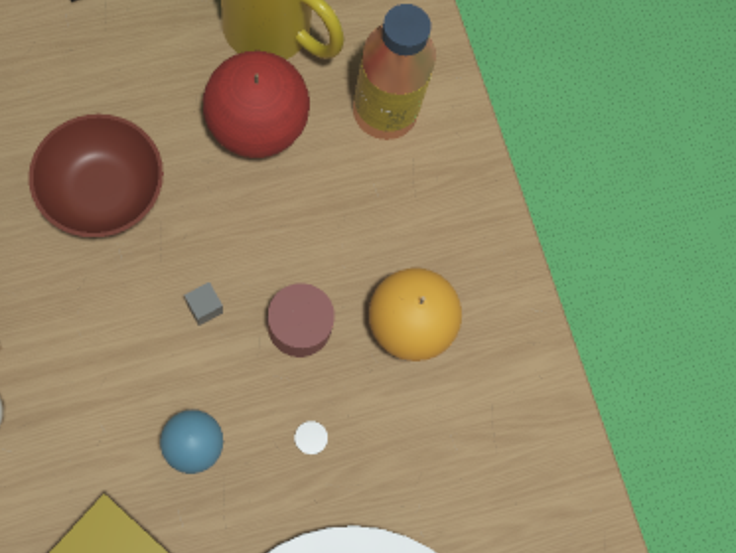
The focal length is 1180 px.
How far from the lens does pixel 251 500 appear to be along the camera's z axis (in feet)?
2.501

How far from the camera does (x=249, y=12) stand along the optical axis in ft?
2.583

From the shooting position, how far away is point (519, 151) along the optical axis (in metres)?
1.711

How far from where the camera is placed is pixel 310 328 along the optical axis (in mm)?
772
